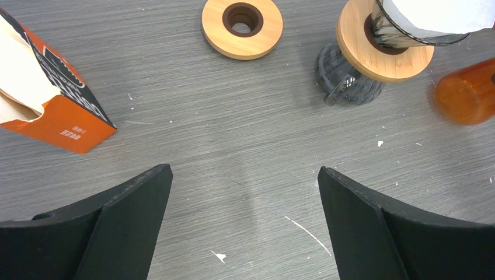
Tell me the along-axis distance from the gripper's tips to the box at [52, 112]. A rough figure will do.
~75 mm
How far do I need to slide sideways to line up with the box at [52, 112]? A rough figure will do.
Left 165 mm
